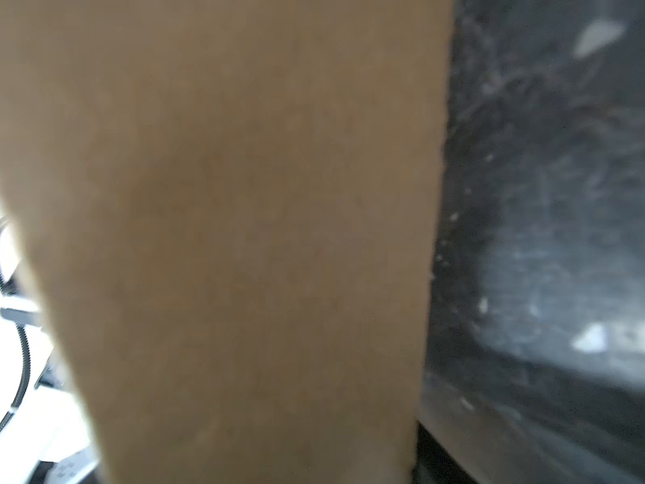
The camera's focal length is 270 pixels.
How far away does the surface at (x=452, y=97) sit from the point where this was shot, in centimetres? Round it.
The surface at (x=452, y=97) lies at roughly 6 cm from the camera.
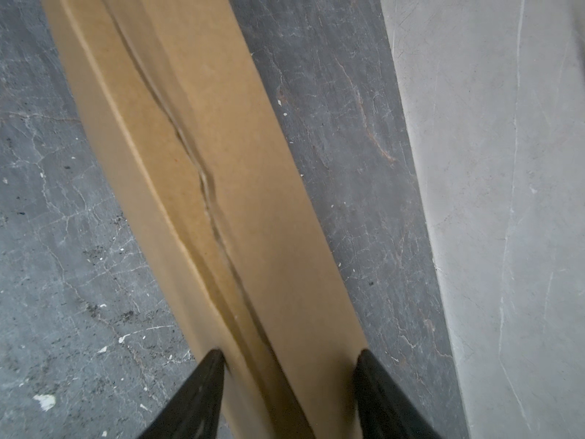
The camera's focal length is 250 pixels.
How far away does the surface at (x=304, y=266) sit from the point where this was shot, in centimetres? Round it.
The surface at (x=304, y=266) lies at roughly 9 cm from the camera.
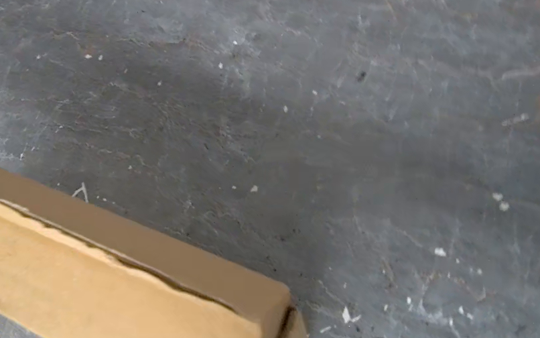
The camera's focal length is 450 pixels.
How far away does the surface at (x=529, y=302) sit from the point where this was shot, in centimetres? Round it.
The surface at (x=529, y=302) lies at roughly 32 cm from the camera.
